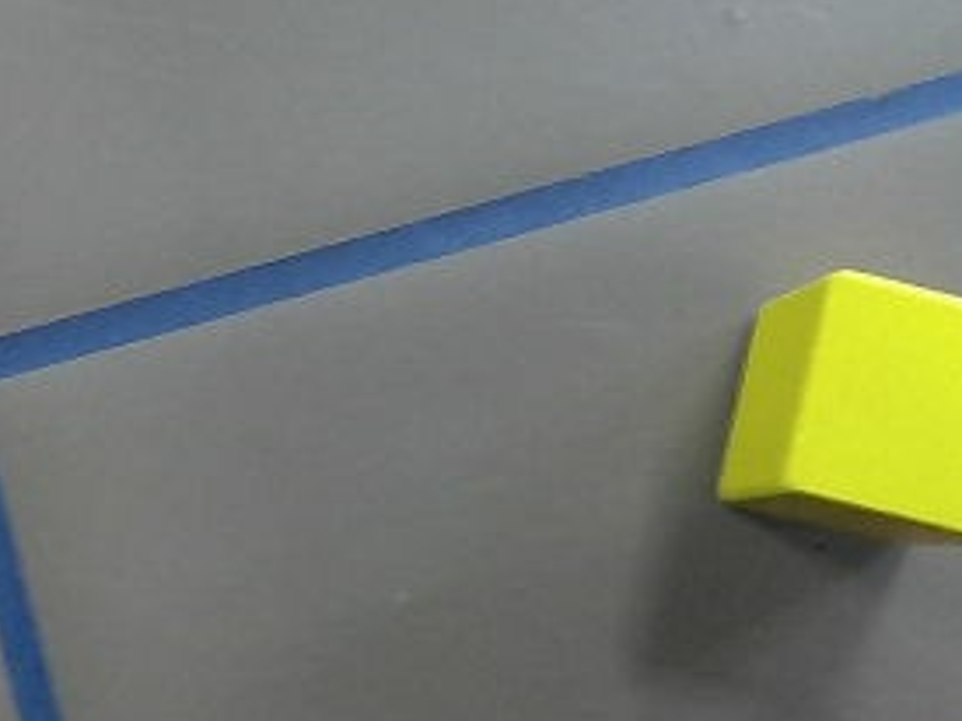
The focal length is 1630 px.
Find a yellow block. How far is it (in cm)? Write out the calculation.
Pixel: (890, 393)
Edge pixels: (862, 529), (911, 285)
Apparent span = sqrt((911 - 862)^2 + (529 - 285)^2) = 249 px
Physical span: about 5.3 cm
Distance from the camera = focal length * physical span / apparent span = 1630 * 5.3 / 249 = 34.7 cm
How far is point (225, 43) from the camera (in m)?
0.391
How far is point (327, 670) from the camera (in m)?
0.384
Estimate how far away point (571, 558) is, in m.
0.387
